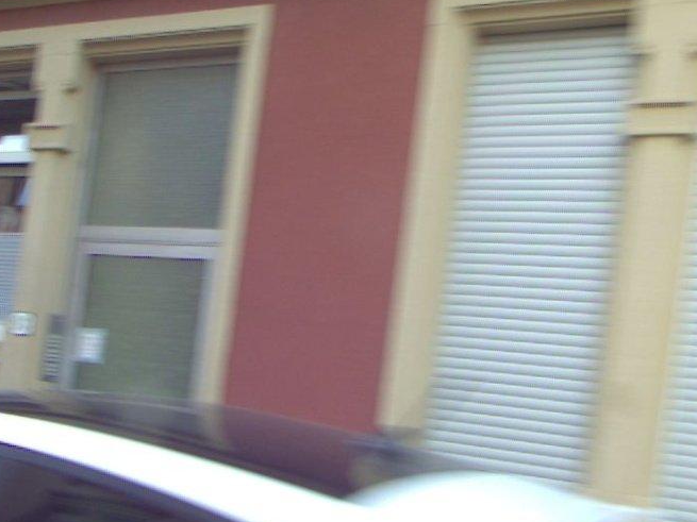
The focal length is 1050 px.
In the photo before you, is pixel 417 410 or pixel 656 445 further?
pixel 417 410

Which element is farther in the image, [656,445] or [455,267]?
[455,267]

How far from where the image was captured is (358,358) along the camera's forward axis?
5857 mm

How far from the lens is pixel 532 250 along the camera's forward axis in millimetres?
5730

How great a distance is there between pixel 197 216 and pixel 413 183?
5.12 ft

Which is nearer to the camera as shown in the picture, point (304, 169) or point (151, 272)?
point (304, 169)

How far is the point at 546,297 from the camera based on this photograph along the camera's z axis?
5.66 m

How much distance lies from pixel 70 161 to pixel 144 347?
4.97 ft

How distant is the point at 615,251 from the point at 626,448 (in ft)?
3.16

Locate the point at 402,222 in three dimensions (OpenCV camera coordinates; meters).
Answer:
(0.28, -0.19, 5.89)

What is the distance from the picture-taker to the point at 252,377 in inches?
241

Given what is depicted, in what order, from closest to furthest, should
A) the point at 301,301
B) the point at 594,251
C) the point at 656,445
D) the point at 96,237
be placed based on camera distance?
1. the point at 656,445
2. the point at 594,251
3. the point at 301,301
4. the point at 96,237

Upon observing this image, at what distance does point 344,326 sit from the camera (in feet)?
19.5

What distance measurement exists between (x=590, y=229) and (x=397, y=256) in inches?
39.9

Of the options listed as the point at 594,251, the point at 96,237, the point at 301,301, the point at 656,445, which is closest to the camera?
the point at 656,445

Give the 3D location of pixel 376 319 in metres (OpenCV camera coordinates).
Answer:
(0.15, 0.32, 5.87)

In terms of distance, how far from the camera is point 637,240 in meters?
5.29

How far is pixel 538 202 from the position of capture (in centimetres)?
579

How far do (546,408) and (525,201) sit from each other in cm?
109

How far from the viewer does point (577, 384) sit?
550cm

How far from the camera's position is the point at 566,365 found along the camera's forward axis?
18.2 feet

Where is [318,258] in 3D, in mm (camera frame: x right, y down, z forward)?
(-179, -1, 6097)

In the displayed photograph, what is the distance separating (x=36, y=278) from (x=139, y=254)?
2.46ft
